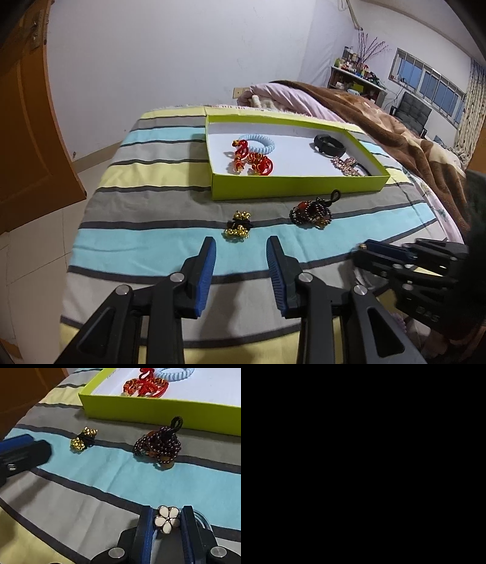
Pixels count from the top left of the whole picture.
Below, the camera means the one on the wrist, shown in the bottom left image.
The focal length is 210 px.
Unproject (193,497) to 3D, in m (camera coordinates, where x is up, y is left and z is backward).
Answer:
(-0.022, -0.049, -0.136)

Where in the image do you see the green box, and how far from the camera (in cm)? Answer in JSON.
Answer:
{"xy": [219, 416], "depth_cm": 14.5}

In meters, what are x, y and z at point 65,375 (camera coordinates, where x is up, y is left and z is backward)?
(0.439, 0.294, -0.946)

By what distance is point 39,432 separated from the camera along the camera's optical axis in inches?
9.87

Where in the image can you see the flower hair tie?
(167, 519)

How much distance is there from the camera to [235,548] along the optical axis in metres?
0.10

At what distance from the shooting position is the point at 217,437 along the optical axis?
0.525 feet

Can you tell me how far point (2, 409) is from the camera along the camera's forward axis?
3.893 ft

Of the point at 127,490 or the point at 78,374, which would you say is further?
the point at 78,374

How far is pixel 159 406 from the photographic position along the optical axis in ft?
0.55

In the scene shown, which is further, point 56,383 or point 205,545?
point 56,383

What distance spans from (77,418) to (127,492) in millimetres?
128

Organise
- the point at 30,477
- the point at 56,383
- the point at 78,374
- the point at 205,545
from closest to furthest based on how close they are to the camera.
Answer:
the point at 205,545 < the point at 30,477 < the point at 78,374 < the point at 56,383

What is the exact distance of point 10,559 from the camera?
15.0cm

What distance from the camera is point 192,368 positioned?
0.743 ft

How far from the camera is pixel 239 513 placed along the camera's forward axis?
4.57 inches

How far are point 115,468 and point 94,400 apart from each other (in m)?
0.08

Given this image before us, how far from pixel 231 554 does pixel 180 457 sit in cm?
10.4

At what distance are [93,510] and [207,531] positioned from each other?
0.09 metres
